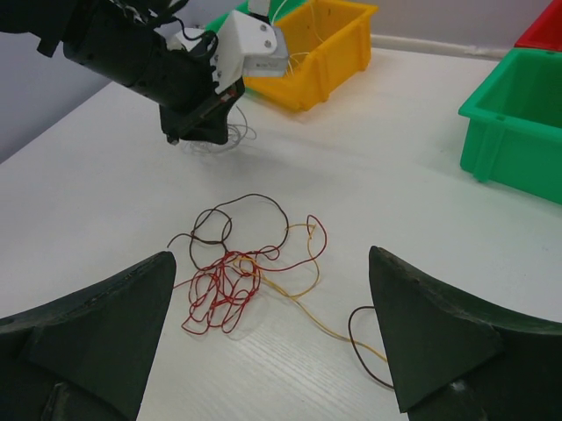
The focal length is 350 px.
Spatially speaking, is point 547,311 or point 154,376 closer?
point 547,311

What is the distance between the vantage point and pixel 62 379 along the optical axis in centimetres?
7.3

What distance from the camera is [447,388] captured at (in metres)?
0.079

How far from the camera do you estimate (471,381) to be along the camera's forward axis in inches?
2.69

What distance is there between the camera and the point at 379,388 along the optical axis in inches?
10.23

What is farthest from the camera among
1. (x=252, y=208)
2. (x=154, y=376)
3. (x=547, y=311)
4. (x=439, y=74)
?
(x=439, y=74)

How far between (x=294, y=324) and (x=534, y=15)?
49.9 cm

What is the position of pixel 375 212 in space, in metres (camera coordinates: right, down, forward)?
(0.096, 0.000, 0.360)

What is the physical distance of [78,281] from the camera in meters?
0.390

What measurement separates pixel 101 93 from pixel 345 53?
1.601 feet

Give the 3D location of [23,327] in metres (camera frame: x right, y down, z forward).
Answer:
(-0.053, 0.023, 0.070)

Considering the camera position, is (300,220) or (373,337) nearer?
(373,337)

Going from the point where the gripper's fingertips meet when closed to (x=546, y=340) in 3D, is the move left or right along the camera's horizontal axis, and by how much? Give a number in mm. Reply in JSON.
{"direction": "right", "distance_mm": 43}

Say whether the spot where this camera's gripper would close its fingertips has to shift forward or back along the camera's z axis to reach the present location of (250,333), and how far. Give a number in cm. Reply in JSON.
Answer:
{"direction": "forward", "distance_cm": 16.0}

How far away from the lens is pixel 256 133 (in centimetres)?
48.5

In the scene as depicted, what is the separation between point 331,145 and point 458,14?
0.286 m

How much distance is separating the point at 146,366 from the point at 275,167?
338 mm

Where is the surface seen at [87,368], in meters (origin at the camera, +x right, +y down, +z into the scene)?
(-0.047, 0.038, 0.083)

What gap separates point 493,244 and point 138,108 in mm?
575

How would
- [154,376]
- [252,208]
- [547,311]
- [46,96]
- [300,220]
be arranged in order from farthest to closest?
[46,96]
[252,208]
[300,220]
[154,376]
[547,311]

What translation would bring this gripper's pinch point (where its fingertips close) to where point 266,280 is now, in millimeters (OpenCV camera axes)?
(-11, 46, 189)

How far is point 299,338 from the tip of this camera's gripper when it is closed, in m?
0.173

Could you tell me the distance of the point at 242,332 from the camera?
0.311 metres

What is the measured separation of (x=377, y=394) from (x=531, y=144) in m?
0.242

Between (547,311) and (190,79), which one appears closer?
(547,311)

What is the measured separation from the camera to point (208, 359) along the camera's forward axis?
303 millimetres

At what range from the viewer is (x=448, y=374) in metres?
0.078
